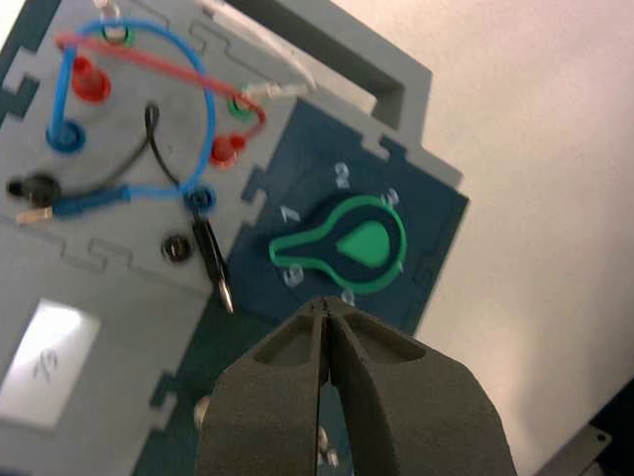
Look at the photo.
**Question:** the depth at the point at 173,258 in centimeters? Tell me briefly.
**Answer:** 18.0 cm.

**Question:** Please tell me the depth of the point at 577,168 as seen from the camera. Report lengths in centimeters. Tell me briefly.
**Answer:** Close to 38.3 cm.

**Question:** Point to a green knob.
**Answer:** 344,246

